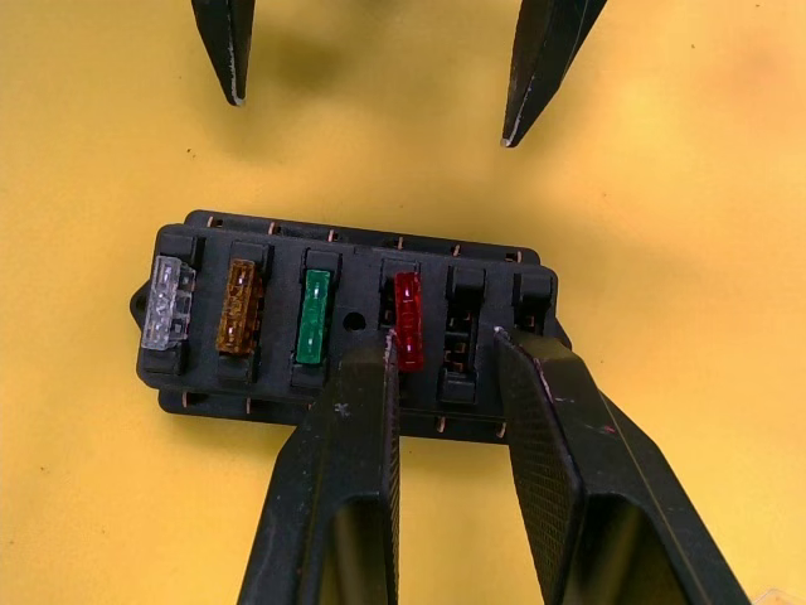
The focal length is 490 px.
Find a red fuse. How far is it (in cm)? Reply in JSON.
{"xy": [407, 319], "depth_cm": 10.4}
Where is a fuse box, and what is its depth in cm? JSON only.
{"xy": [203, 380], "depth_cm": 10.3}
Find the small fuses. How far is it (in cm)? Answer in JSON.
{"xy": [314, 316], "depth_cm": 10.2}
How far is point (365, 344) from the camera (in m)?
0.100
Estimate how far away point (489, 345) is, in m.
0.107
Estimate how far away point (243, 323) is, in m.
0.100
